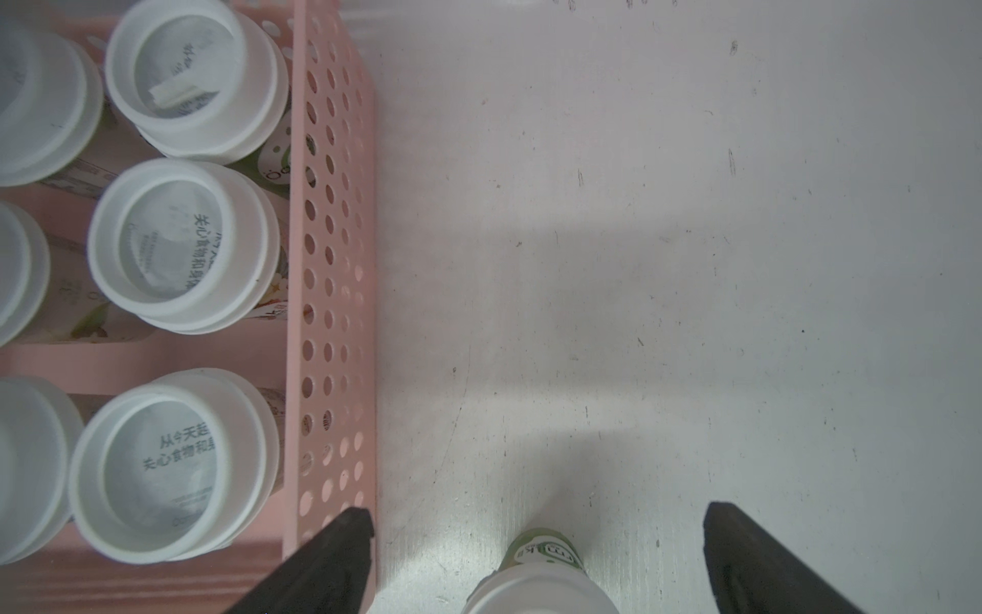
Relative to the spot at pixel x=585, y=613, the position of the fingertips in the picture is higher.
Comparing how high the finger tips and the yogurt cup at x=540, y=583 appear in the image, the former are higher.
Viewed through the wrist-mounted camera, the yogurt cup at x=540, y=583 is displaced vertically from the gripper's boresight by 5.2 cm down.
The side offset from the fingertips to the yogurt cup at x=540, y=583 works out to 0.5 cm right.
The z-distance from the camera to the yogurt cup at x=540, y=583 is 12.9 cm.
